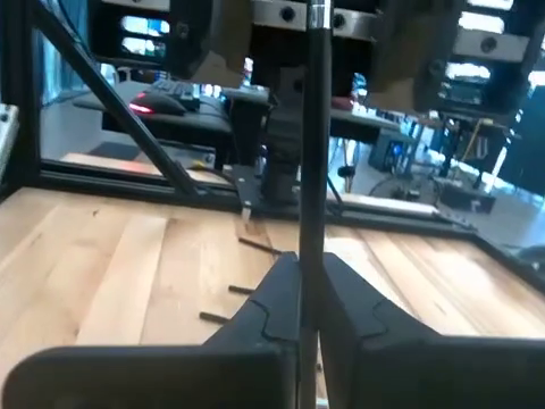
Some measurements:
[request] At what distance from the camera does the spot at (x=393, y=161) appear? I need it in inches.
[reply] approx. 166.5 inches
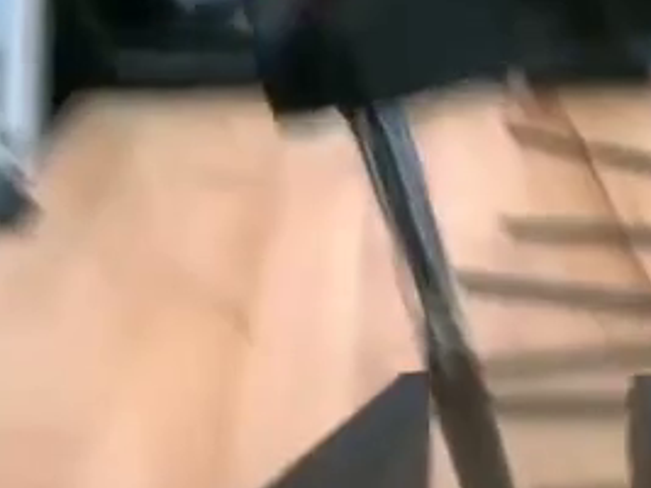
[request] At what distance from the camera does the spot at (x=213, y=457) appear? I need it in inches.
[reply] approx. 11.5 inches
